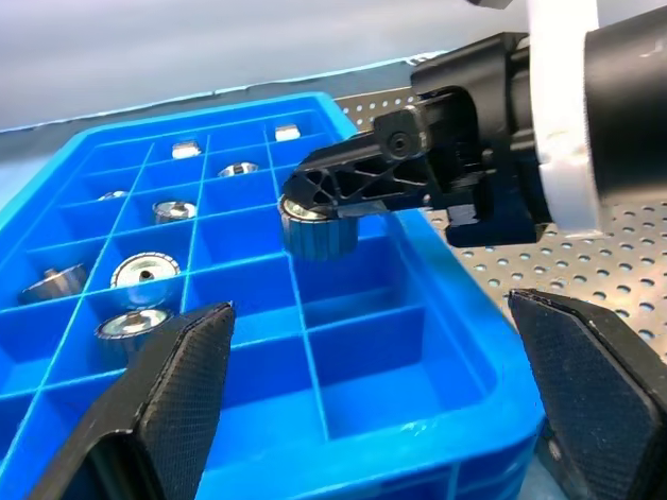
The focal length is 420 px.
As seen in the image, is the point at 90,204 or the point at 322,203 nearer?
the point at 322,203

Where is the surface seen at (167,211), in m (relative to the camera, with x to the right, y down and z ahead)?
(-0.110, -0.025, 0.276)

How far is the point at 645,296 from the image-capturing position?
233 mm

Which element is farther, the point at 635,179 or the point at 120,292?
the point at 120,292

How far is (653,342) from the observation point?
207mm

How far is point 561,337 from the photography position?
0.08 meters

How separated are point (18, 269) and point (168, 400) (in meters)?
0.22

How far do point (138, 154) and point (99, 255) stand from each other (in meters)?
0.15

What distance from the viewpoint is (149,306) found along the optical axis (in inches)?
8.32

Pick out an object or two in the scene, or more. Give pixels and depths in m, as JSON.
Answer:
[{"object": "held roller", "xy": [318, 225], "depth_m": 0.171}]

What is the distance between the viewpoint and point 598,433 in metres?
0.07

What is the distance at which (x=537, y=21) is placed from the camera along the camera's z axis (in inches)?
4.31

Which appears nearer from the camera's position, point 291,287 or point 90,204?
point 291,287

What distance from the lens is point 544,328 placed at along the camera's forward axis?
92mm

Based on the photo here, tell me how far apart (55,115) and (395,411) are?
0.72 meters

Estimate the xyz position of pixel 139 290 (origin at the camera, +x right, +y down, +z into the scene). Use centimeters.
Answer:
(-9.7, 2.0, 20.8)

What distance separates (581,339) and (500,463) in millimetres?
59

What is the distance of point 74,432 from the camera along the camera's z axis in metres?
0.06
